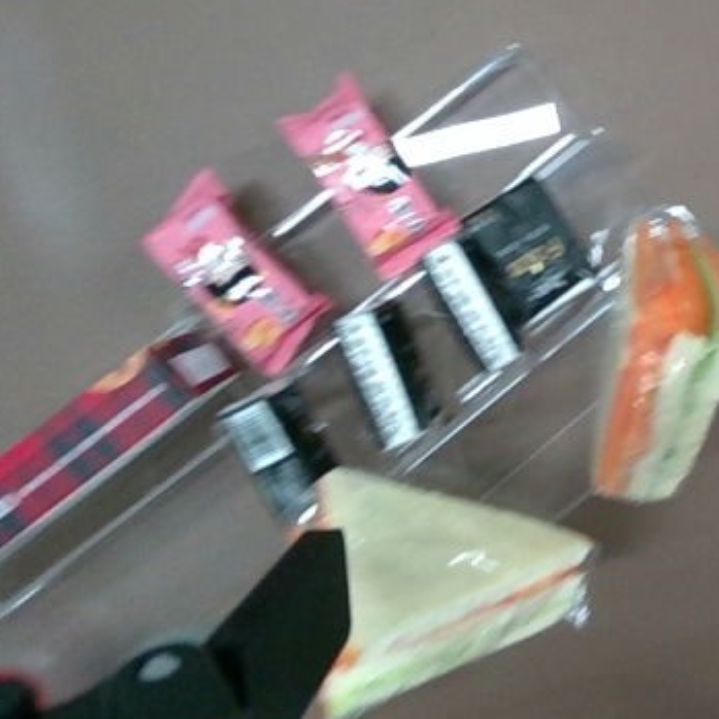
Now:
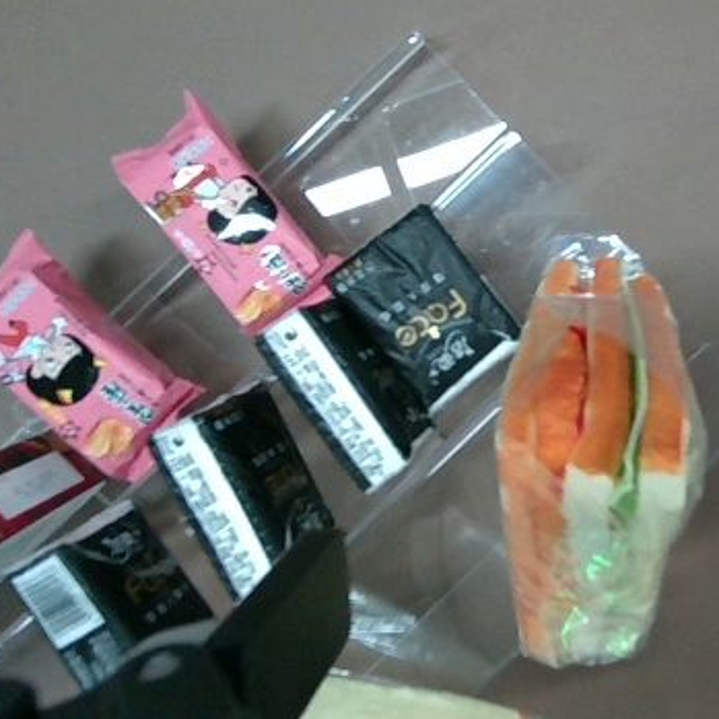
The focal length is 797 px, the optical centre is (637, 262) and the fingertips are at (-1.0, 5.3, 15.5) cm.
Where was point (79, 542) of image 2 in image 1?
[269, 398]
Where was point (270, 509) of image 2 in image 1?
[411, 385]
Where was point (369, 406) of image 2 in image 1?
[494, 314]
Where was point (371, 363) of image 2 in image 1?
[490, 286]
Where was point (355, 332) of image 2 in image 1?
[480, 263]
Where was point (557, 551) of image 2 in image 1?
[647, 400]
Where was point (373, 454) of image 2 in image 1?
[494, 348]
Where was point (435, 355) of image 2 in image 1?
[535, 285]
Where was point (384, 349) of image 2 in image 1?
[496, 278]
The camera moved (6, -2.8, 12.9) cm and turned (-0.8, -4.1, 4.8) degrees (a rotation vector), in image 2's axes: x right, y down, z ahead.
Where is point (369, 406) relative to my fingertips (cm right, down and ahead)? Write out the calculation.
Match in image 1: (494, 314)
Lens distortion: small
With the camera's turn undone = (494, 314) rotated by (0.8, 4.1, -4.8) degrees = (557, 312)
Shift in x = 557 - 369 = 188 px
Pixels from centre = 557 - 637 = -80 px
Depth = (focal length · move right - pixels from centre · move ahead) / shift = (797 · 6 - (-80) · 12.9) / 188 = (4782 - (-1032)) / 188 = 5814 / 188 = 30.9 cm
Right of the camera = (x - centre x) · depth / focal length = (369 - 637) · 30.9 / 797 = -10.4 cm
Down from the camera = (y - centre y) · depth / focal length = (406 - 262) · 30.9 / 797 = 5.6 cm
Offset = (right, down, depth) - fingertips = (-10.4, 5.6, 30.9) - (-1.0, 5.3, 15.5) = (-9.4, 0.3, 15.4) cm
Would closing now pinch that exact spot? no
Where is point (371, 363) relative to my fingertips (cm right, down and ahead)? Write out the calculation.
Match in image 1: (490, 286)
Lens distortion: small
With the camera's turn undone = (490, 286) rotated by (0.8, 4.1, -4.8) degrees = (550, 284)
Shift in x = 550 - 371 = 179 px
Pixels from centre = 550 - 637 = -87 px
Depth = (focal length · move right - pixels from centre · move ahead) / shift = (797 · 6 - (-87) · 12.9) / 179 = (4782 - (-1122.3)) / 179 = 5904.3 / 179 = 33.0 cm
Right of the camera = (x - centre x) · depth / focal length = (371 - 637) · 33.0 / 797 = -11.0 cm
Down from the camera = (y - centre y) · depth / focal length = (363 - 262) · 33.0 / 797 = 4.2 cm
Offset = (right, down, depth) - fingertips = (-11.0, 4.2, 33.0) - (-1.0, 5.3, 15.5) = (-10.0, -1.1, 17.5) cm
Would closing now pinch that exact spot? no
